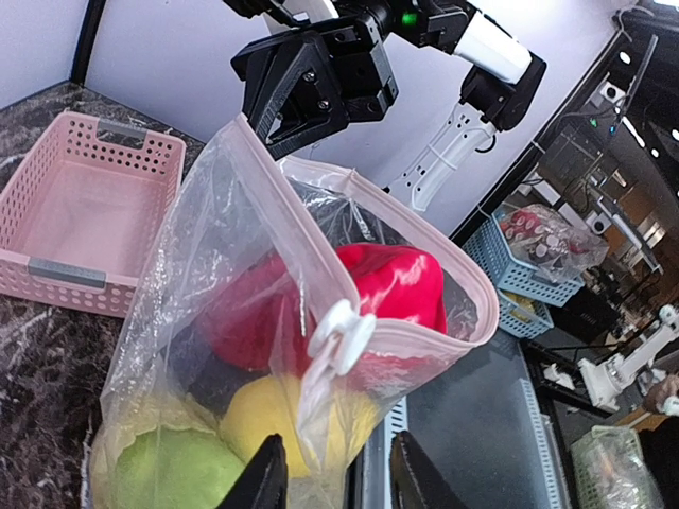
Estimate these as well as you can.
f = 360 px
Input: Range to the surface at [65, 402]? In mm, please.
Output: 261 mm or so.
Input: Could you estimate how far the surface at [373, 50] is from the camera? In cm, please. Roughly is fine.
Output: I'd say 19 cm.
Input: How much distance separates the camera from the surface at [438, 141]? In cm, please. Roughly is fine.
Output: It's roughly 52 cm from the lens.
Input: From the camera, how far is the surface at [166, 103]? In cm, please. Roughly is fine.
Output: It's roughly 71 cm from the lens.
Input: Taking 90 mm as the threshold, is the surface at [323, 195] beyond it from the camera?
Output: yep
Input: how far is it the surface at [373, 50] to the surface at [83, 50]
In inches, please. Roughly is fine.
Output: About 32 in apart.
